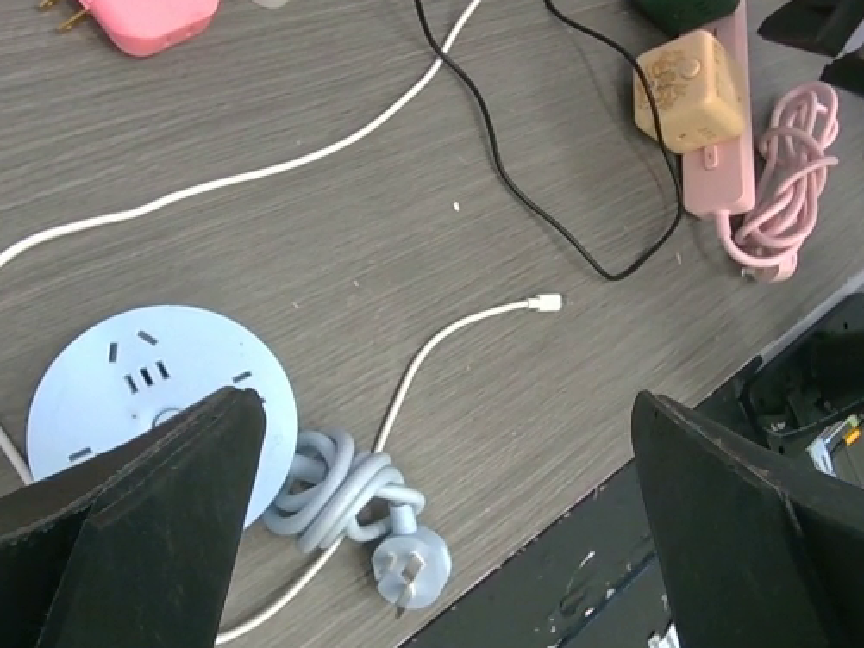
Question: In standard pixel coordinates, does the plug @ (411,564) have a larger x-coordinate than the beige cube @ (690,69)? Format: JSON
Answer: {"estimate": "no"}

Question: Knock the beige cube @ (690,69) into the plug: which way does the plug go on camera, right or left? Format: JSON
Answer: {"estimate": "left"}

